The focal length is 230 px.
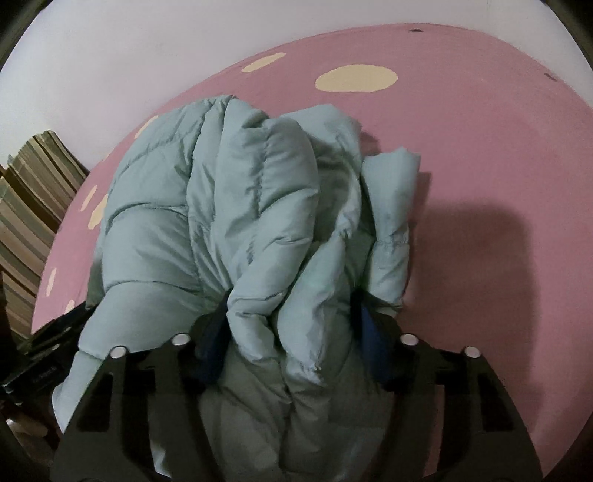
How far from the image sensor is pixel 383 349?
71 millimetres

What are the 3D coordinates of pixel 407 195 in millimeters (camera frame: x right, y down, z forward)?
(56, -25, 103)

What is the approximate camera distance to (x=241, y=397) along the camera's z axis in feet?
0.245

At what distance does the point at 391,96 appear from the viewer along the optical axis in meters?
0.179

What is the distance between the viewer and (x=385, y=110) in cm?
17.2

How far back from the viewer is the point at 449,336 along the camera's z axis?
0.086 meters

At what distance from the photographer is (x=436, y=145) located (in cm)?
13.7

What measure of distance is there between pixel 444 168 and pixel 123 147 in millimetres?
707

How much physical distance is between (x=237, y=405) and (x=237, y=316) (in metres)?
0.038

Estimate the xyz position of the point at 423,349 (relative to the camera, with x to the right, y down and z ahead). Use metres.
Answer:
(0.045, 0.036, 0.066)

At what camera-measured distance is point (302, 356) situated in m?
0.077

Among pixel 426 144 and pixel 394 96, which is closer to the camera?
pixel 426 144

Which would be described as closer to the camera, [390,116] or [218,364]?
[218,364]

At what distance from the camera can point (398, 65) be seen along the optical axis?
0.203 meters

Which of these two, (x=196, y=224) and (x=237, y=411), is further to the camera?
(x=196, y=224)

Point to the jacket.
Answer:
(222,204)

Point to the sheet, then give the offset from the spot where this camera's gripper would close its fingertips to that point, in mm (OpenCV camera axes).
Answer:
(481, 148), offset (142, -112, -9)

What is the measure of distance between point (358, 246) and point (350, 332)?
0.042m
